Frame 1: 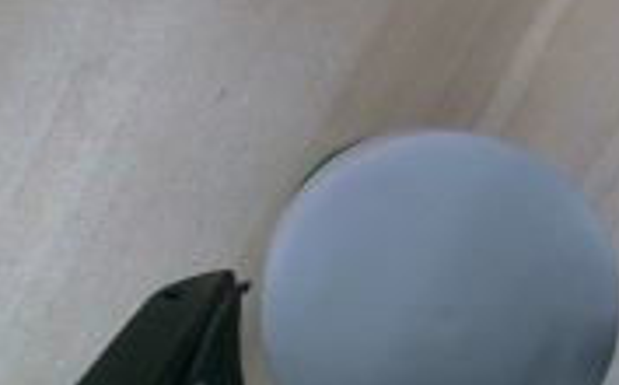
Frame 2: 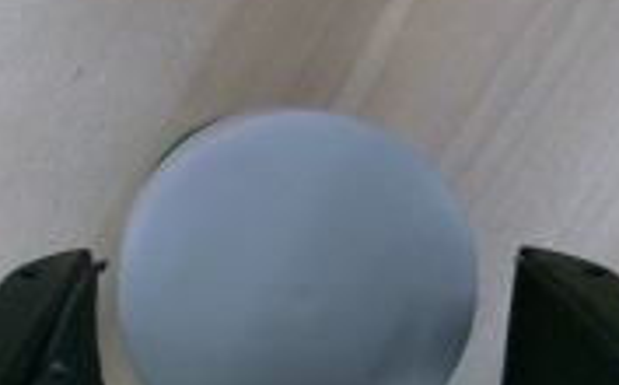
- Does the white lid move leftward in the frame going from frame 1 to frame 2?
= yes
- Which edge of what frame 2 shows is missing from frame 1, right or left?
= right
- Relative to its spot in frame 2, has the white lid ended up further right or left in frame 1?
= right
